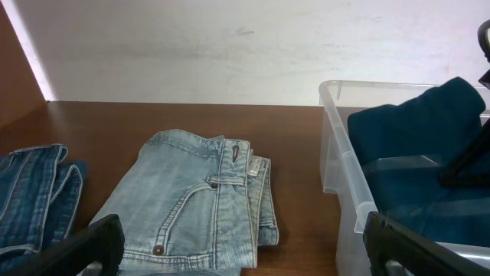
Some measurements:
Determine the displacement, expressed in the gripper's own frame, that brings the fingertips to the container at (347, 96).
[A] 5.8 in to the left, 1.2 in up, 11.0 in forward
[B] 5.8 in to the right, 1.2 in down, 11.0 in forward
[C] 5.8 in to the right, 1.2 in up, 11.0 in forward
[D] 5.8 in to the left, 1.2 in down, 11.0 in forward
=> [B]
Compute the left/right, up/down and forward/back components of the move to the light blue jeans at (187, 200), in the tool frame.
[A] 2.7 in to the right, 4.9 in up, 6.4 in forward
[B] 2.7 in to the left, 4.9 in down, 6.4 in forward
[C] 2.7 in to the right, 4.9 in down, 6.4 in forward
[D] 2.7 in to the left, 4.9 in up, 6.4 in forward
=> [B]
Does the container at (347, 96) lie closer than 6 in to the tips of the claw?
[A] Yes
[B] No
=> [B]
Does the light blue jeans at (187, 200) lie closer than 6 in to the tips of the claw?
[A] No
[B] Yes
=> [A]
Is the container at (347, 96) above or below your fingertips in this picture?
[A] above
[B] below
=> [A]
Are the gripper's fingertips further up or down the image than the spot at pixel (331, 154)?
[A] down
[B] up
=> [A]
